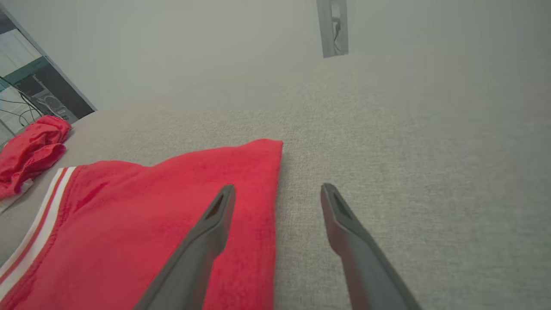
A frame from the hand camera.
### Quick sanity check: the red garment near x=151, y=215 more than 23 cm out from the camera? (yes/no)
No

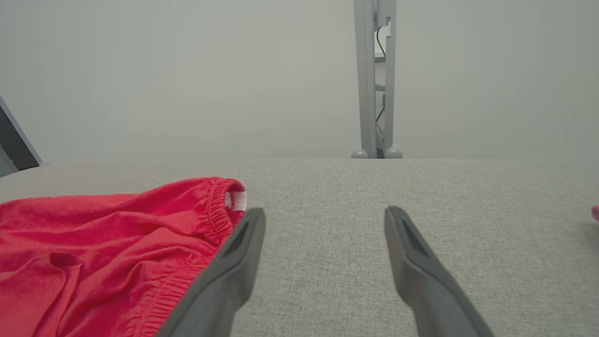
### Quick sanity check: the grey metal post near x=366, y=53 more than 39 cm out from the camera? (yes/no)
Yes

